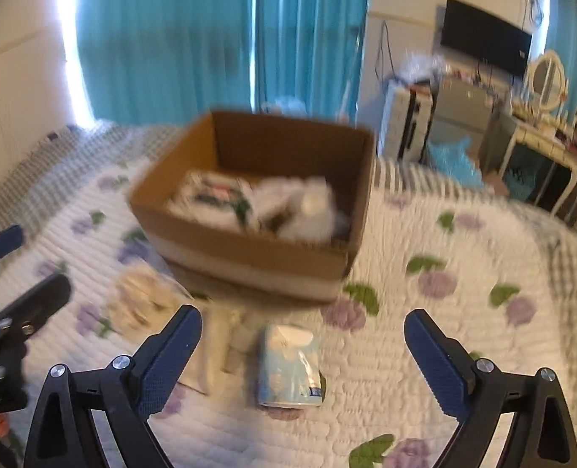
Looking through the camera, the spot at 444,386 is about 63 mm away.
Measured from the camera, the spot at 295,257 is 199 mm away.
The estimated distance from the spot at 298,408 to the light blue tissue pack at 290,367 is 37 mm.
